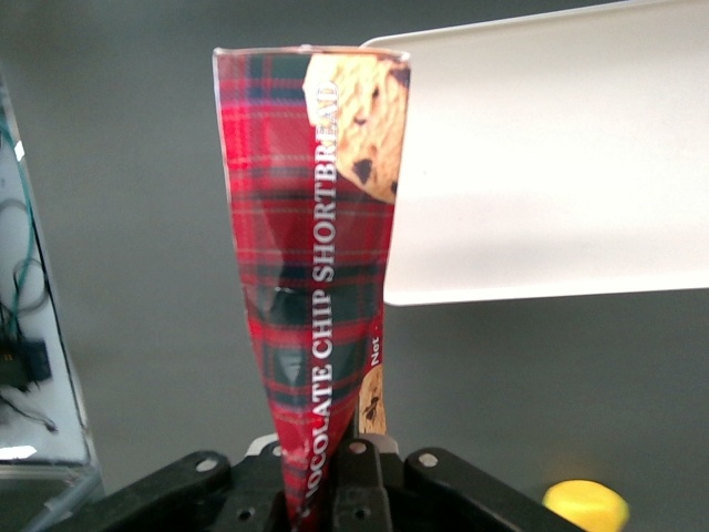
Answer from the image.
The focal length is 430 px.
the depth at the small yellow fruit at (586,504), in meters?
Approximately 0.464 meters.
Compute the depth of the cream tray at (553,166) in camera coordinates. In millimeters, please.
Approximately 418 millimeters.
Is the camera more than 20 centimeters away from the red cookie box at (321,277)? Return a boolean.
False
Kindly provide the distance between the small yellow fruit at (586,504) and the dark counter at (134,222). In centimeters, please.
~59.4 centimeters
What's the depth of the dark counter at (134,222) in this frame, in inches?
The camera is 19.4 inches from the dark counter at (134,222).
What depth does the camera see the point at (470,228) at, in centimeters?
About 44.2 centimeters from the camera.
